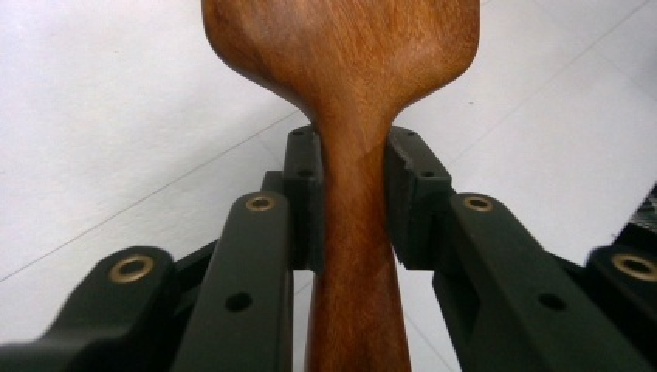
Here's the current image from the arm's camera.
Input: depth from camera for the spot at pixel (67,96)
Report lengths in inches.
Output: 8.0 inches.
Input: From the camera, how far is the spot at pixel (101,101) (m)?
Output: 0.205 metres.
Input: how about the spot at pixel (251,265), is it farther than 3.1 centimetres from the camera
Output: Yes.
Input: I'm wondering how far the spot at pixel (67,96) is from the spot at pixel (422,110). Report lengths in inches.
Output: 9.1 inches.
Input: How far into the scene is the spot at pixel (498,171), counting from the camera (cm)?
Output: 23.0 centimetres.
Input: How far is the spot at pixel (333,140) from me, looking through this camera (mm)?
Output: 103 millimetres.
